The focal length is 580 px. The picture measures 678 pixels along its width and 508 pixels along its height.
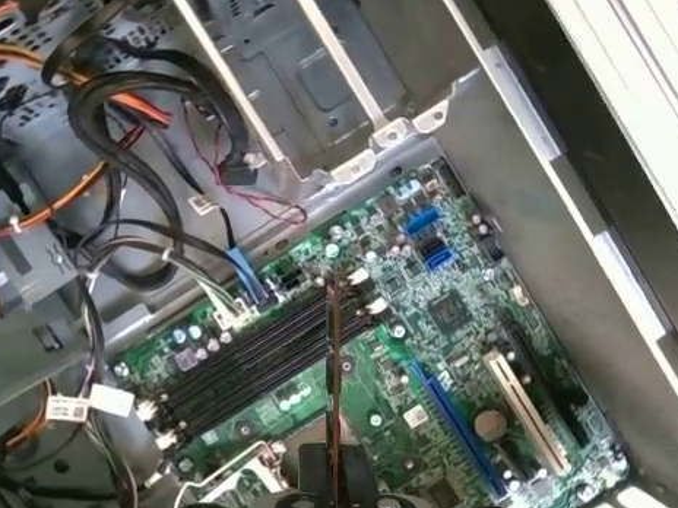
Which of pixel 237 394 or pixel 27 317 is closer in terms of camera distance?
pixel 27 317

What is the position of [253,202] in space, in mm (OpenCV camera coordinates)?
(-53, -32, 355)

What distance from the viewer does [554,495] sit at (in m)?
0.373

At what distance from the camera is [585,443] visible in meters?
0.368

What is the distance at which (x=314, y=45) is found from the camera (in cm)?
36.5

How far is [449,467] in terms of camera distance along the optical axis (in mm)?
365

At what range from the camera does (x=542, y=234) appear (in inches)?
12.15

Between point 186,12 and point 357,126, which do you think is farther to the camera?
point 357,126

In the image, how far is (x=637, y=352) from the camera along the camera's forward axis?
11.53 inches

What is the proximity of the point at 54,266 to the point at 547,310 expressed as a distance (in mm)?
287

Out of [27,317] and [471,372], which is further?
[471,372]

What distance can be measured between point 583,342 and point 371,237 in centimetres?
13.6

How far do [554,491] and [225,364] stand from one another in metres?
0.226

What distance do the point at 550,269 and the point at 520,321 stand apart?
53mm

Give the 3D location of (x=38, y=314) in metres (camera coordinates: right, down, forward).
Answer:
(-0.165, 0.033, 0.302)

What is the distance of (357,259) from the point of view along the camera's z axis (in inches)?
13.97

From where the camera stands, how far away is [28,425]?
301 millimetres
